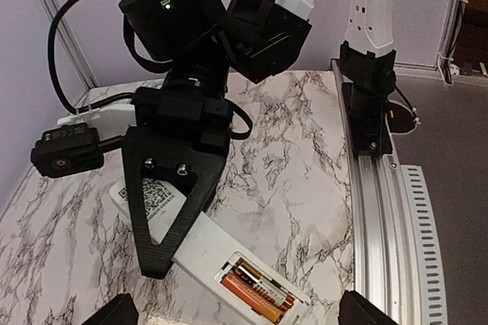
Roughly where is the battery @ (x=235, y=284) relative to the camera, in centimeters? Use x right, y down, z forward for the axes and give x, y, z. (0.1, 7.0, 15.5)
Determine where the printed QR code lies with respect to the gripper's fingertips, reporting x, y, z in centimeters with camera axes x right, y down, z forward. (-5.0, -3.6, 7.7)
